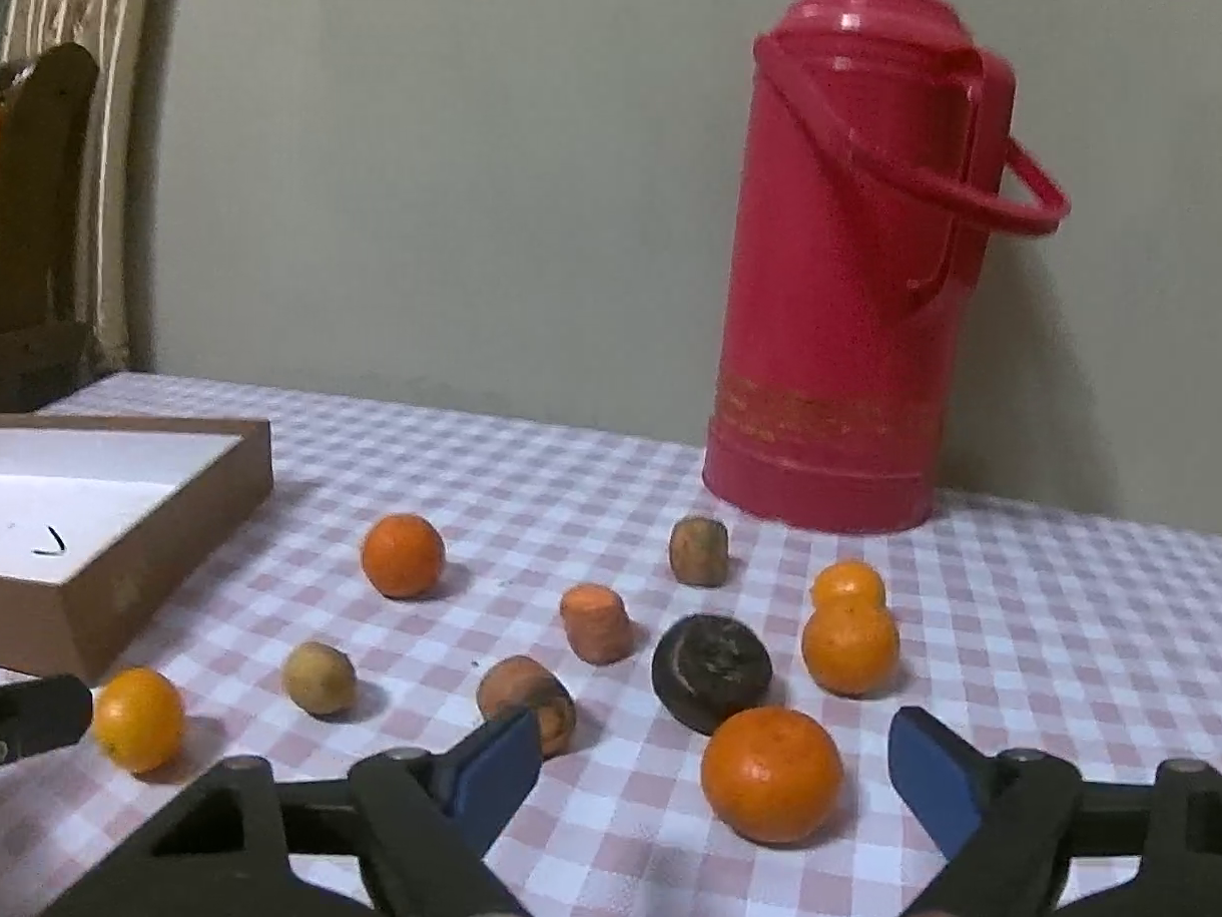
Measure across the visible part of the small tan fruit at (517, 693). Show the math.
Physical size ≈ 3.4 cm
Endpoints: (487, 672), (573, 731)
Size in pixels = √((573 − 487)² + (731 − 672)²) = 104 px
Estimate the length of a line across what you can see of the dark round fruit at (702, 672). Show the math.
Physical size ≈ 4.1 cm
Endpoints: (659, 698), (758, 639)
Size in pixels = √((758 − 659)² + (698 − 639)²) = 115 px
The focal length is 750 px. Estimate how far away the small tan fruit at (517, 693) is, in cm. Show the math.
Distance = focal length × physical size / size in pixels = 750 × 3.4 / 104 = 24.5 cm
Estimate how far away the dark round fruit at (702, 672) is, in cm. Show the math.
Distance = focal length × physical size / size in pixels = 750 × 4.1 / 115 = 26.7 cm
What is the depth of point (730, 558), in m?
0.394
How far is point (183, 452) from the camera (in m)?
0.376
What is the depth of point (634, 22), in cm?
47.9
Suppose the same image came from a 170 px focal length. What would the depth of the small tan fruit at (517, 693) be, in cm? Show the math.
Distance = focal length × physical size / size in pixels = 170 × 3.4 / 104 = 5.6 cm
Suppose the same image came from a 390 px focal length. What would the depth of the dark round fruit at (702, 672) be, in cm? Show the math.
Distance = focal length × physical size / size in pixels = 390 × 4.1 / 115 = 13.9 cm
